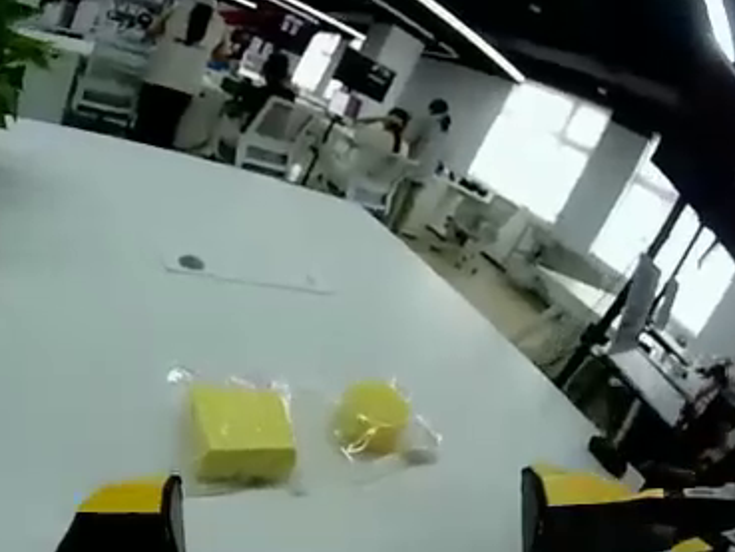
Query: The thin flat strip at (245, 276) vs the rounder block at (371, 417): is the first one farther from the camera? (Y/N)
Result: Y
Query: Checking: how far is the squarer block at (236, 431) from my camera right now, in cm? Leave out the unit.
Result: 32.0
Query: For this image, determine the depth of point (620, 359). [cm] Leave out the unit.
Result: 86.9
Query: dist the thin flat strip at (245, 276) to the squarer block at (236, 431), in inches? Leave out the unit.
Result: 14.0
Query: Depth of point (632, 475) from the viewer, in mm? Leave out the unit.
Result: 633
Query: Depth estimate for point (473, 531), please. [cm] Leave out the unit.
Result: 38.2
